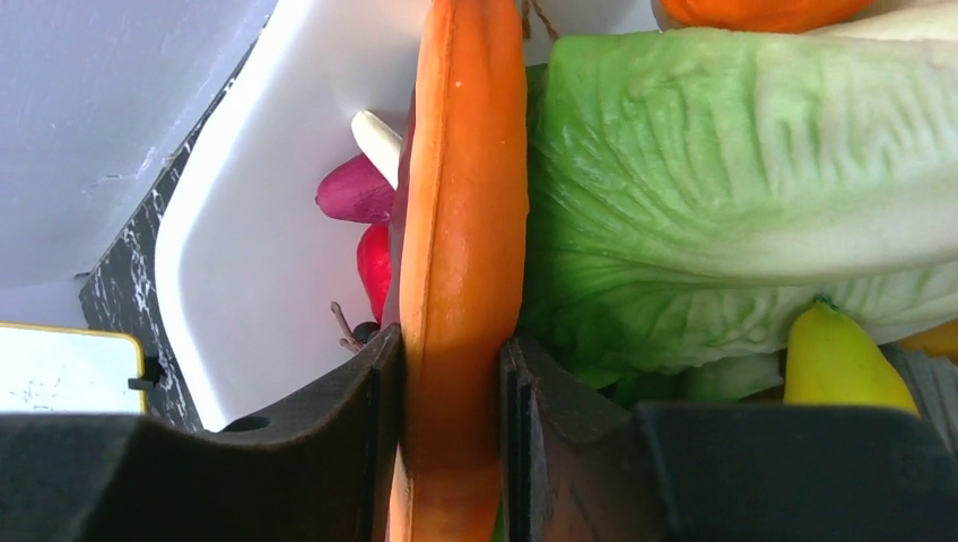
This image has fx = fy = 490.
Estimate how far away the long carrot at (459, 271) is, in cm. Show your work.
True span ~ 2.9 cm
Edge pixels: (402, 267), (522, 276)
Span in pixels = sqrt((522 - 402)**2 + (276 - 267)**2) = 120 px
Depth = focal length * true span / span in pixels = 490 * 2.9 / 120 = 11.8 cm
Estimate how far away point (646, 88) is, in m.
0.112
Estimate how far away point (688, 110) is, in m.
0.108
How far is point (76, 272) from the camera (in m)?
0.760
